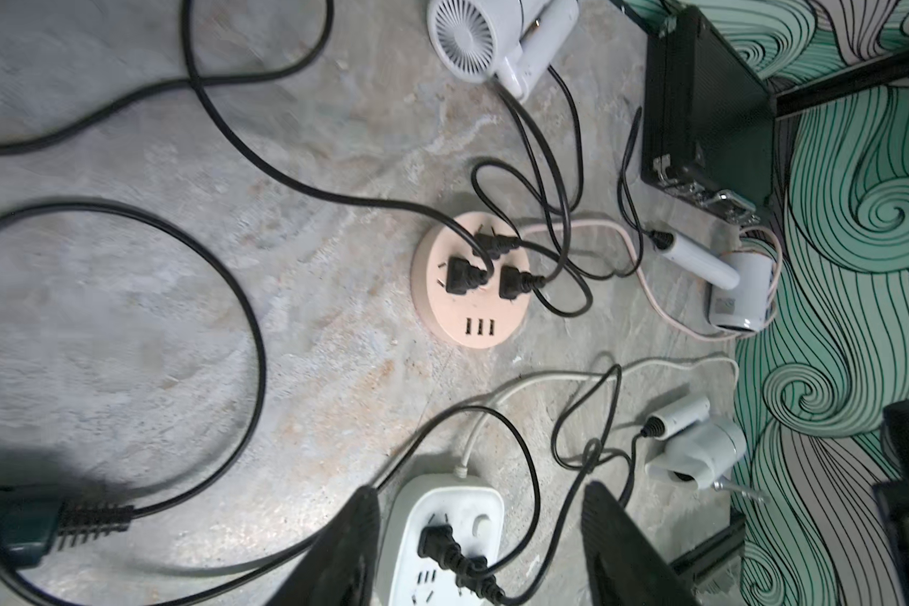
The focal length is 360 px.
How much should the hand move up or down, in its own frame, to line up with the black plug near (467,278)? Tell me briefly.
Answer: It's 0.026 m down.
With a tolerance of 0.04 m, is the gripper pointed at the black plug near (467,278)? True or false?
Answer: True.
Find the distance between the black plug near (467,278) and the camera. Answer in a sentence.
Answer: From the lens, the black plug near (467,278) is about 0.269 m away.
